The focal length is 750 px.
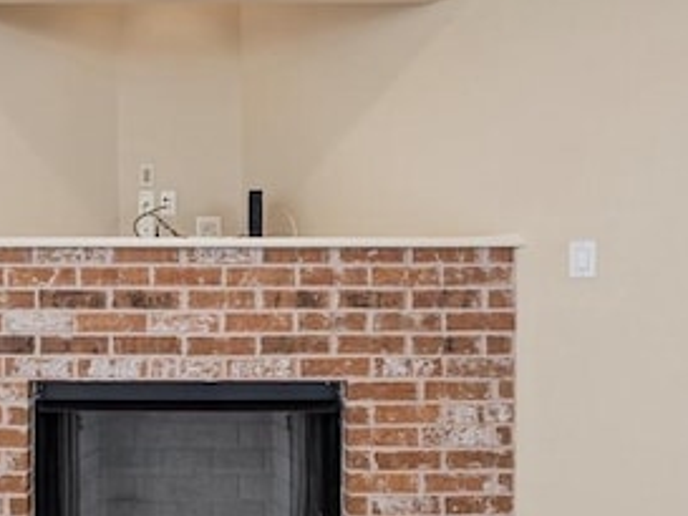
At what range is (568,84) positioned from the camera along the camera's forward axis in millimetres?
2380

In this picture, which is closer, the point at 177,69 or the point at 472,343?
the point at 472,343

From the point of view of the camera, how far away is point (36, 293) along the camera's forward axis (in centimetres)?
210

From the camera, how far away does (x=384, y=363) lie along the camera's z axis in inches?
92.3

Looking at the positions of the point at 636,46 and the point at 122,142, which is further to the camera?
the point at 122,142

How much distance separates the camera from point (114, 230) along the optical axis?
303cm

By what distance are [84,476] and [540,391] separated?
4.77ft

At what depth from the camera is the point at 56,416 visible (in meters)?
2.20

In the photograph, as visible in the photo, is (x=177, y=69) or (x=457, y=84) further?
(x=177, y=69)

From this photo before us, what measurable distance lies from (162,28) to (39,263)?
4.73 feet

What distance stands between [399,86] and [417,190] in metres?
0.37

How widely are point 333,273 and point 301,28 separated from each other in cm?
120

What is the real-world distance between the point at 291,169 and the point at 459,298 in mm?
974

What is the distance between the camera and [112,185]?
9.90ft

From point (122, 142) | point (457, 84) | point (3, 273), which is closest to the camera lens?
point (3, 273)

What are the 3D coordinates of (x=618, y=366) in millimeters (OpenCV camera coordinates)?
(730, 307, 2296)

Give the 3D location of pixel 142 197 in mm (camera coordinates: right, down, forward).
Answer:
(-852, -256, 3061)

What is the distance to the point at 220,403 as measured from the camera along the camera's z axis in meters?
2.26

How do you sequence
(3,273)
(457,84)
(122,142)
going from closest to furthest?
(3,273), (457,84), (122,142)

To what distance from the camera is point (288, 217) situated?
10.1ft

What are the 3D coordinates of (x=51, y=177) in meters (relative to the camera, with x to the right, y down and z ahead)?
(-1.11, -0.31, 2.71)

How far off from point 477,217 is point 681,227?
56 cm

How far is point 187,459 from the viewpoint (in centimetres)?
246
